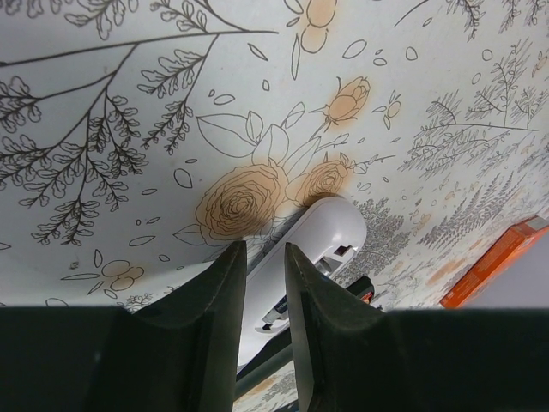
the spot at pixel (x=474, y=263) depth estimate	492 mm
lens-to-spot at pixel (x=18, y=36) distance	65 mm
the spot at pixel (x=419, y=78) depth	139 mm
